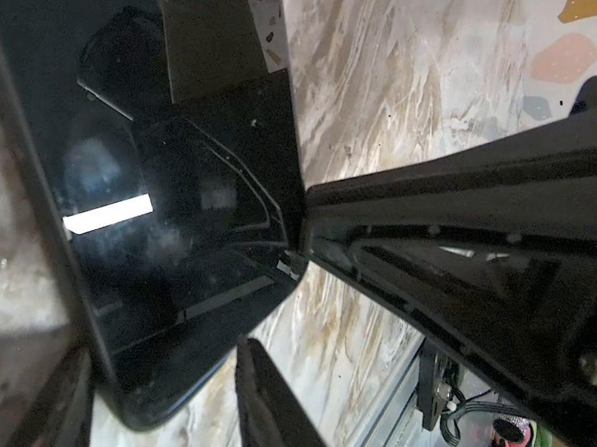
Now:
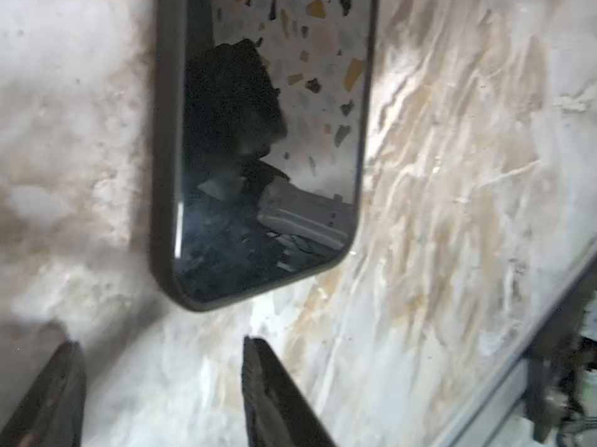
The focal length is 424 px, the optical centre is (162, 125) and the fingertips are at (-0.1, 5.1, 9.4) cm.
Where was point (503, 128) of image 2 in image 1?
[405, 152]
